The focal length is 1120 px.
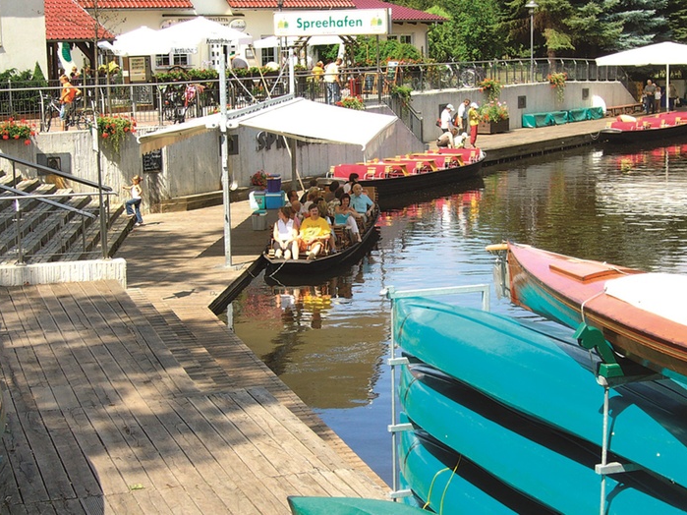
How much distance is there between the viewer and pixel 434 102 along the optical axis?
38920 mm

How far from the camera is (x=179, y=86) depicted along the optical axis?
84.6 feet

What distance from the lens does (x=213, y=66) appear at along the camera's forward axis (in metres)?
36.7

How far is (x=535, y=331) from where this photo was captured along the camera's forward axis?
6.58 m

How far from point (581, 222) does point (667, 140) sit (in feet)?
64.0

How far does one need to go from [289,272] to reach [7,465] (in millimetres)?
10911

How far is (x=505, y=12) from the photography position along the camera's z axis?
169ft

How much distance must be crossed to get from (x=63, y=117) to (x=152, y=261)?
6127mm

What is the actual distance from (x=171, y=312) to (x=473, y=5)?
4533 centimetres

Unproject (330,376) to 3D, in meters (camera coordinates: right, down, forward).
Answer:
(-0.15, 1.42, 13.32)

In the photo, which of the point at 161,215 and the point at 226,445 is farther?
the point at 161,215

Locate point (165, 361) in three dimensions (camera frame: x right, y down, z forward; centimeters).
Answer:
(-166, 97, 1045)

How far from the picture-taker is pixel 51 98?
78.4 ft

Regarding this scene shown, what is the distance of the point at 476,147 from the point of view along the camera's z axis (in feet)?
113

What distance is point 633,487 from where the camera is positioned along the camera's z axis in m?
5.41

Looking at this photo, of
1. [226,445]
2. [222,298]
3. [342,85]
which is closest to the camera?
[226,445]

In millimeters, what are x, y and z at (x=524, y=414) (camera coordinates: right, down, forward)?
(1006, 872, 6201)

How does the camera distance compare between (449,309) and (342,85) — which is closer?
(449,309)

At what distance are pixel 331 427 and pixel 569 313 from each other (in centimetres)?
561

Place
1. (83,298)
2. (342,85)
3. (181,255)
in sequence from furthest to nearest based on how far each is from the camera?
(342,85)
(181,255)
(83,298)

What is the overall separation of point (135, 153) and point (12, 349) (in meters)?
13.3

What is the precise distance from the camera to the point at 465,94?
40.8m
